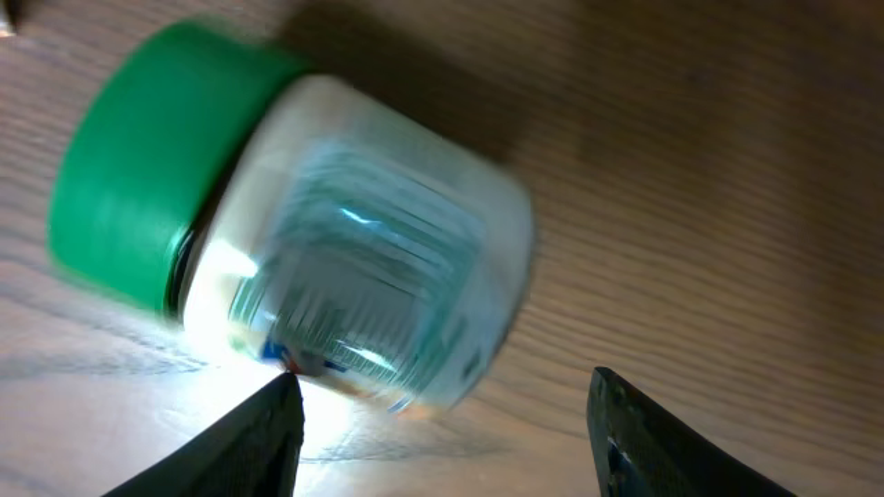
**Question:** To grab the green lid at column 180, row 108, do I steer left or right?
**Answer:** left

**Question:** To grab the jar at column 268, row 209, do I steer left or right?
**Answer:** left

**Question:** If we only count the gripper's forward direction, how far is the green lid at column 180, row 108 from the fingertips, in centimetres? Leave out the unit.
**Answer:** 2.3

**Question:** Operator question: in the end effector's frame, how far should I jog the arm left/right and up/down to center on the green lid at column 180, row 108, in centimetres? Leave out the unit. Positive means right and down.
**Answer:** -5.3, -5.9

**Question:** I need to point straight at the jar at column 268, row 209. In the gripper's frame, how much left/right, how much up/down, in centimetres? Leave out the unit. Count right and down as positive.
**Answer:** -3.3, -4.1

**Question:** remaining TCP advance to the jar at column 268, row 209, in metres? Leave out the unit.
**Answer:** 0.011

